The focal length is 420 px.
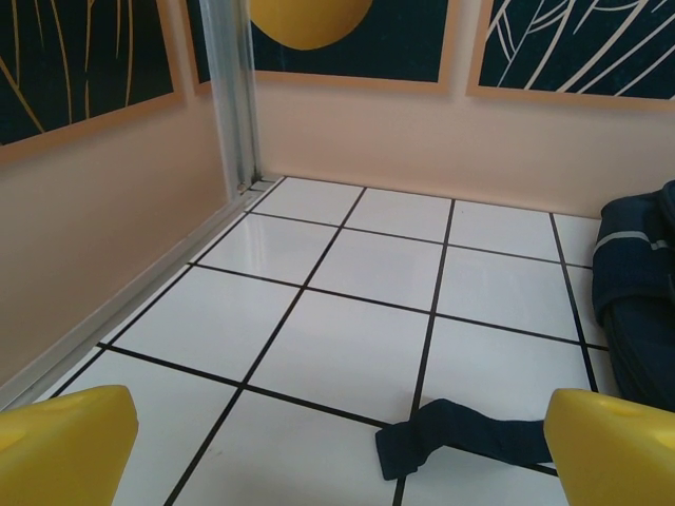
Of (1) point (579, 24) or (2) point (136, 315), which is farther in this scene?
(1) point (579, 24)

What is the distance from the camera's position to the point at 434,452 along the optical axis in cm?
21.2

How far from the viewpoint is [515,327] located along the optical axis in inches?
11.43

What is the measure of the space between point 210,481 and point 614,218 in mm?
364

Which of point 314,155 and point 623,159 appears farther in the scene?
point 314,155

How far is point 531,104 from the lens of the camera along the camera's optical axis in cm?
42.0

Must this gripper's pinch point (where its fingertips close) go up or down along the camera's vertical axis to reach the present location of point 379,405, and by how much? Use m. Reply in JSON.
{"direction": "down", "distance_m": 0.051}

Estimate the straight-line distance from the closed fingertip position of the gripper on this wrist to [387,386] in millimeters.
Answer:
161

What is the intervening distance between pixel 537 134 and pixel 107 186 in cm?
41.7

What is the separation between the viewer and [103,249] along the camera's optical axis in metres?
0.355

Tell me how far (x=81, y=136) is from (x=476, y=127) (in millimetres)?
374

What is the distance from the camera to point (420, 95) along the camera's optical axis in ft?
1.476

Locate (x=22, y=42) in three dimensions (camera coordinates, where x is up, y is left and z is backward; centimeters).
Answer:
(14.2, 20.9, -27.7)

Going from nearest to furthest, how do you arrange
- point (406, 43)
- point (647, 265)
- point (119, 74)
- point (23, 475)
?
point (23, 475), point (647, 265), point (119, 74), point (406, 43)

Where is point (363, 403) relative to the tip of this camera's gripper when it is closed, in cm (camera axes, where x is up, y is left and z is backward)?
(-5.0, -1.4, -14.3)

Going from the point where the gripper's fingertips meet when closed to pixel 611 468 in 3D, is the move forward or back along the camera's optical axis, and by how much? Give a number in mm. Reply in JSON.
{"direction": "back", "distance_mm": 20}

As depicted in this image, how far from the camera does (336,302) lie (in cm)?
31.2

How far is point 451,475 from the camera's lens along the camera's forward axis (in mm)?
201

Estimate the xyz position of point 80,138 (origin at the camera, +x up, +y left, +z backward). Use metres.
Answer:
(0.092, 0.201, -0.327)

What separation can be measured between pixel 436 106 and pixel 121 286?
1.198 feet

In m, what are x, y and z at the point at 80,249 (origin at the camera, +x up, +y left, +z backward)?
(0.005, 0.205, -0.333)

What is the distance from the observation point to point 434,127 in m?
0.459

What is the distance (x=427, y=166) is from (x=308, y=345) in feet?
0.953

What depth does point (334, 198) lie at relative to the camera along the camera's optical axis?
18.15 inches

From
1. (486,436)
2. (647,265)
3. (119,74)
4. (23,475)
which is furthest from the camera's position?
(119,74)

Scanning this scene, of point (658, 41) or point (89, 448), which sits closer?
point (89, 448)

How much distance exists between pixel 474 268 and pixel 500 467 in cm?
17.6
